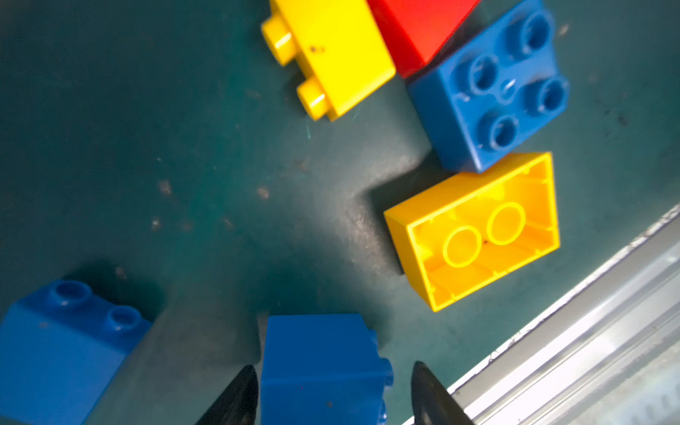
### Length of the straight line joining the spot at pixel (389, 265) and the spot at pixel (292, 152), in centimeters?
approx 5.7 centimeters

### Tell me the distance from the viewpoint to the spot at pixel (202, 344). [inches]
It's 3.7 inches away.

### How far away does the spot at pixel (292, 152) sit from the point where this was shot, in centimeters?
I'd say 8.4 centimeters.

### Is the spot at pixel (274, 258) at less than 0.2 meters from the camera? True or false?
True.

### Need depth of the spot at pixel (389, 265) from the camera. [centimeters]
It's about 10.2 centimeters away.

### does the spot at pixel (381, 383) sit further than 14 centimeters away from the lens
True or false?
False.

